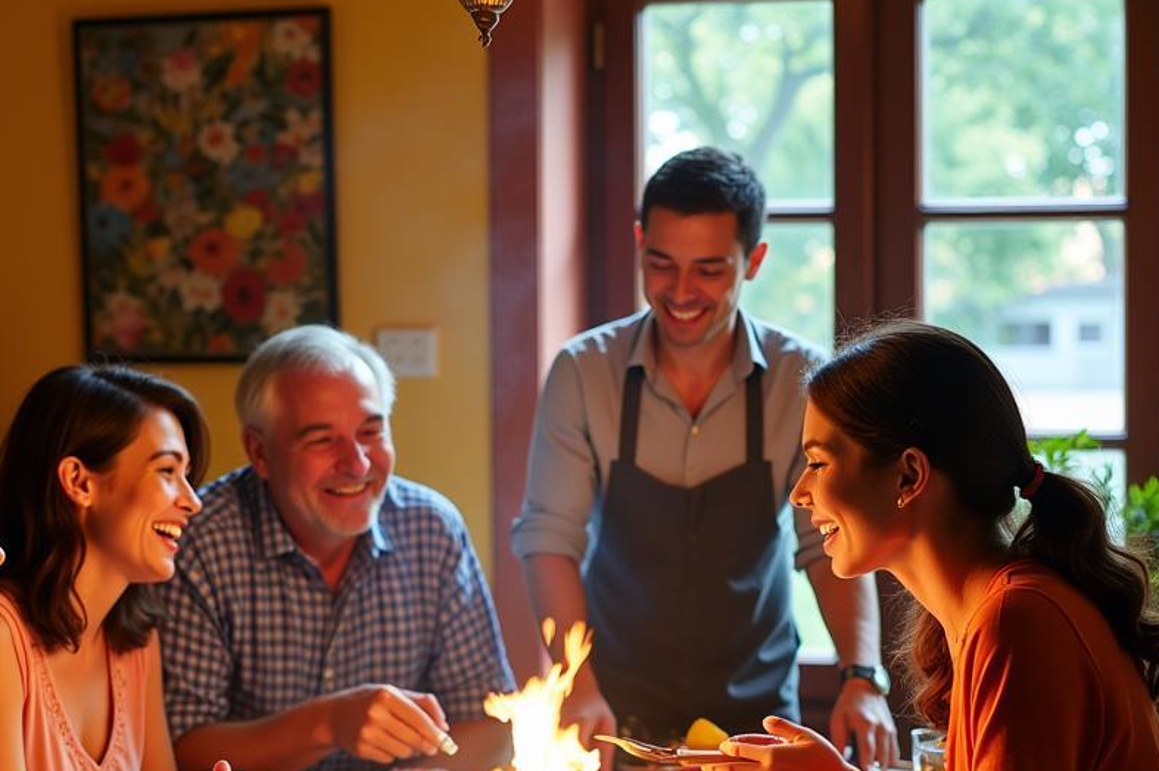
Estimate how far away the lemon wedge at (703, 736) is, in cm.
294.5
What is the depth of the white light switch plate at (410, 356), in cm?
471.5
